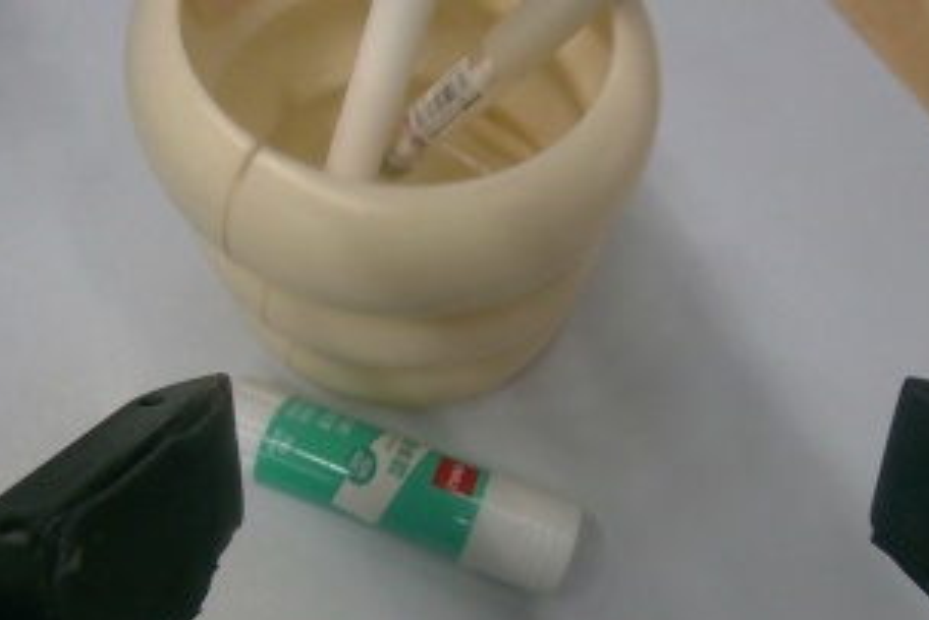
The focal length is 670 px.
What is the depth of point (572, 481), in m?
0.19
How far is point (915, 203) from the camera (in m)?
0.24
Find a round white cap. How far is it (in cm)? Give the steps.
Position in the image: (524, 539)
Edge pixels: (478, 519), (569, 553)
Span in the image = √((569 − 478)² + (553 − 519)²) = 97 px
Real span ≈ 2.4 cm
Distance = focal length × real span / span in the image = 670 × 2.4 / 97 = 16.6 cm
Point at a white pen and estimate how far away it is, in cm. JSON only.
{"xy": [447, 105], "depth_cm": 14.4}
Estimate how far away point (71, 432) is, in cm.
18.2
